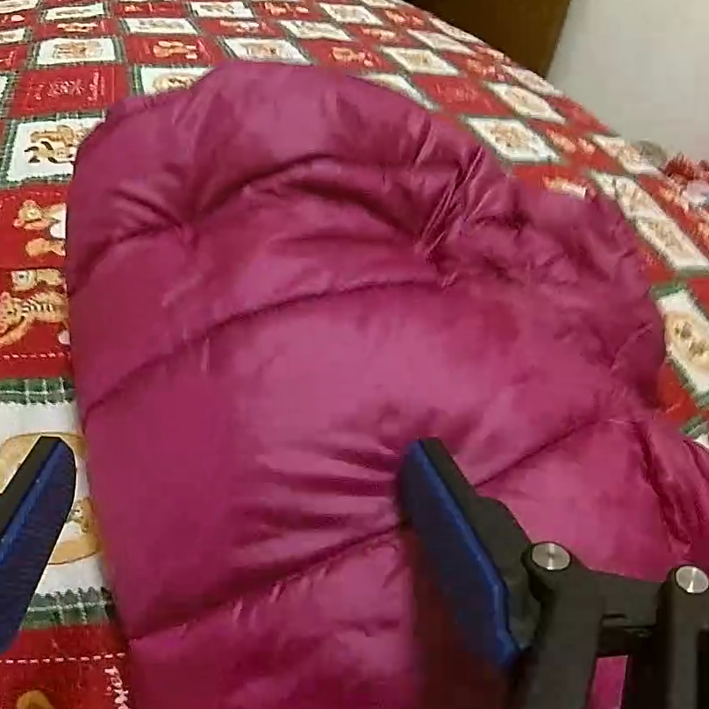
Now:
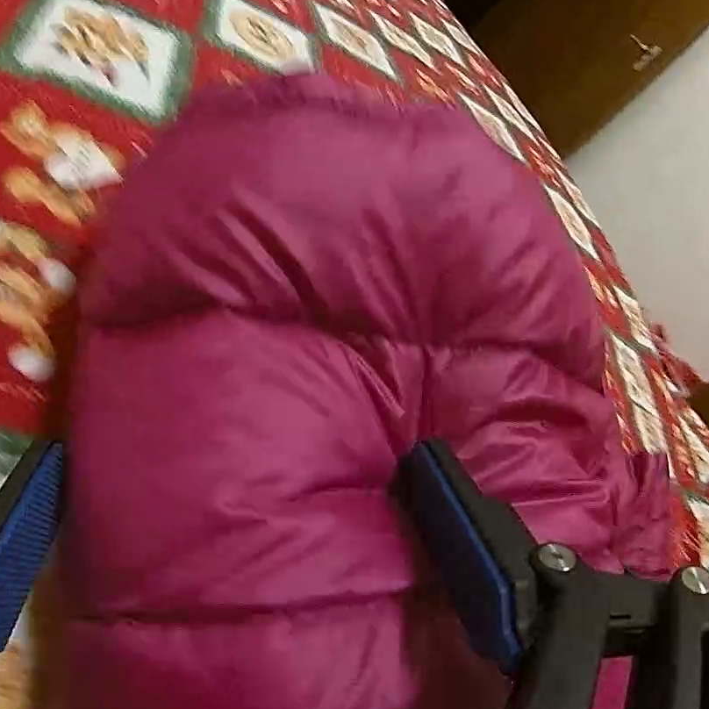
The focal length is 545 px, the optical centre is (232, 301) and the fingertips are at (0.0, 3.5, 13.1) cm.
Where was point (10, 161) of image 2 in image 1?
[25, 238]
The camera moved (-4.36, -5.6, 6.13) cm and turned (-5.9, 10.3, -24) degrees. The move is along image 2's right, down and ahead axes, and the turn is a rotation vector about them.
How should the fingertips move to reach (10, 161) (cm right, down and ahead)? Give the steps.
Same point in image 1: (25, 238)
Lens distortion: significant, but it mostly cancels in the depth
With the camera's turn undone = (25, 238) rotated by (5.9, -10.3, 24) degrees = (-38, 64)
Disparity in y = 64 - 161 = -97 px
Pixels from centre = 64 - 301 = -237 px
Depth = (focal length * move down - pixels from centre * move ahead) / disparity = (545 * (-5.6) - (-237) * 6.13) / (-97) = (-3052 - (-1452.81)) / (-97) = -1599.19 / (-97) = 16.5 cm
Right of the camera ~ -7.4 cm
Down from the camera ~ -4.7 cm
From the fingertips = (right, down, depth) - fingertips = (-7.4, -4.7, 16.5) - (0.0, 3.5, 13.1) = (-7.4, -8.2, 3.4) cm
Between the fingers? no
